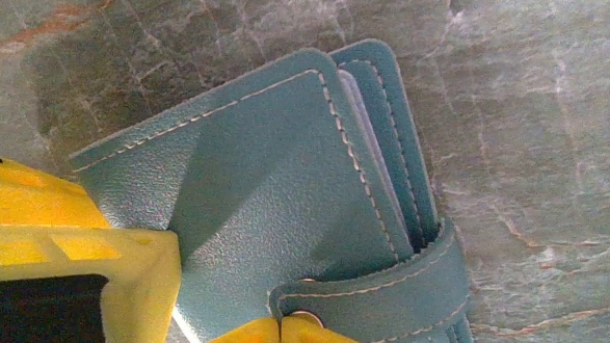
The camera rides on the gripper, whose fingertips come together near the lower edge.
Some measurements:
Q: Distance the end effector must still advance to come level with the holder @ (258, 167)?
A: About 0.8cm
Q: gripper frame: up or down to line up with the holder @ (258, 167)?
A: Up
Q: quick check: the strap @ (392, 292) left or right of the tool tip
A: Right
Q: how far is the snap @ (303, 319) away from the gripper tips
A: About 0.9cm
